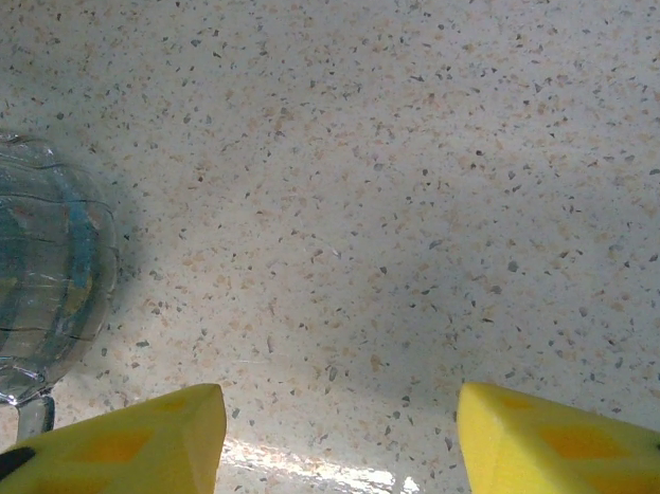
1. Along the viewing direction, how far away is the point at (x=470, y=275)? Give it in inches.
5.9
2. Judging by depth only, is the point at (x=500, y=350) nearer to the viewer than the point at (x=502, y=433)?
Nope
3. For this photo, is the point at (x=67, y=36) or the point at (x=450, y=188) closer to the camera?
point at (x=450, y=188)
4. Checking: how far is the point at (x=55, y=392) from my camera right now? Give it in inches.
6.9
